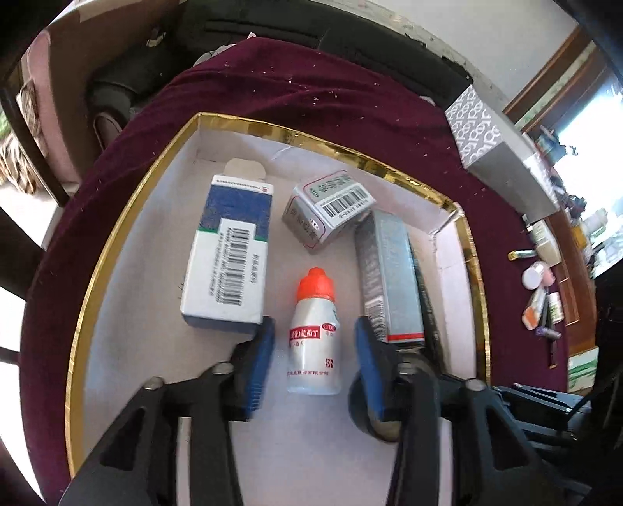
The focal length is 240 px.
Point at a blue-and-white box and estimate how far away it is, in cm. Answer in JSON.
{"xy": [230, 249], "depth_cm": 10.0}
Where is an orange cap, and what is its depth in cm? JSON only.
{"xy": [316, 285], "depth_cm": 12.1}
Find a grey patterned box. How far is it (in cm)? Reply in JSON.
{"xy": [495, 156], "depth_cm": 26.3}
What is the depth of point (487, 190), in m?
0.324
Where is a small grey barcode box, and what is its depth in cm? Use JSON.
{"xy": [331, 210], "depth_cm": 12.7}
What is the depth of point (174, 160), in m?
0.118
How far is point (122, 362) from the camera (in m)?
0.084
